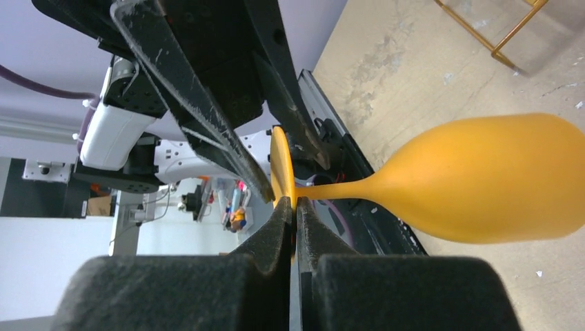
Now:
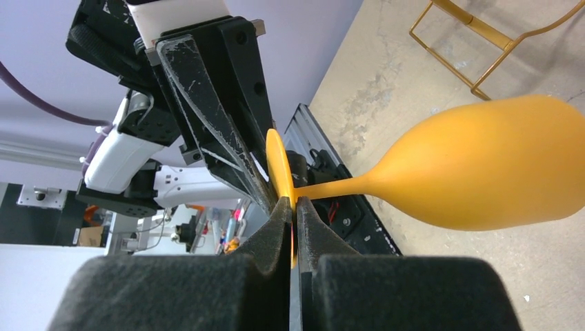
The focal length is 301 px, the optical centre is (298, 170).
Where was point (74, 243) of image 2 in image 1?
[82, 216]
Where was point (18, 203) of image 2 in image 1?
[24, 177]
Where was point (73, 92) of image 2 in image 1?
[64, 63]
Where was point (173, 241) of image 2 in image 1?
[180, 210]
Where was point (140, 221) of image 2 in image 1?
[145, 194]
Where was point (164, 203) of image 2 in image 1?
[166, 178]
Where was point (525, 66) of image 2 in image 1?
[555, 24]
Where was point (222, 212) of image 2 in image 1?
[227, 182]
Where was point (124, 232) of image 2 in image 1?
[130, 203]
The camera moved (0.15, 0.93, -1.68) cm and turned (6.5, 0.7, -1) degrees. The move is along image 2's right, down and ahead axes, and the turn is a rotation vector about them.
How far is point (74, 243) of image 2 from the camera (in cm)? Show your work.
Same point in image 1: (82, 216)
Lens distortion: small
With the camera's turn undone = (82, 216) rotated by (-6.5, -0.7, 1) degrees = (70, 248)
Disparity in y = 248 - 243 = 5 px, too small to triangulate
Estimated depth ≈ 101.2 cm
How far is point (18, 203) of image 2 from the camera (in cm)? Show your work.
Same point in image 1: (24, 177)
Lens distortion: small
With the camera's turn undone = (24, 177) rotated by (-6.5, -0.7, 1) degrees = (14, 207)
Disparity in x = 14 - 18 = -4 px, too small to triangulate
Estimated depth ≈ 95.3 cm
